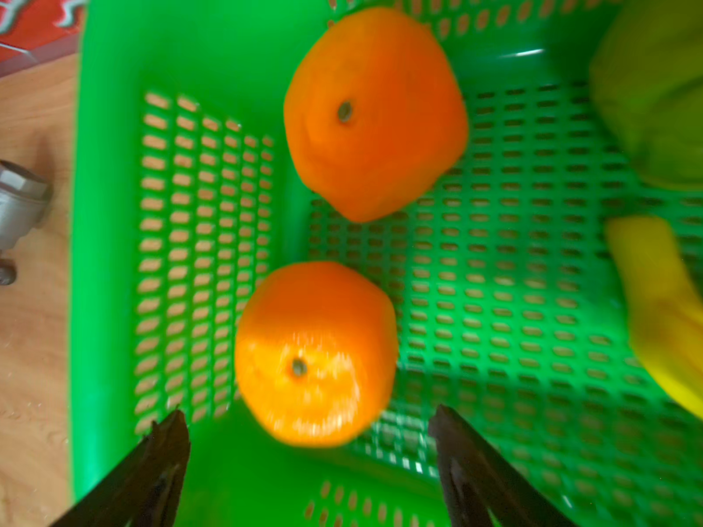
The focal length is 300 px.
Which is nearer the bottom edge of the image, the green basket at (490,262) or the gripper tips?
the gripper tips
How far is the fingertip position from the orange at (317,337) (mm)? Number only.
27
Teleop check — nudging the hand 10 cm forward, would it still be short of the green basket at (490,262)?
no
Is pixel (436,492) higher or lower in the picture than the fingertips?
lower
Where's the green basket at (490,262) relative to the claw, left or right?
right
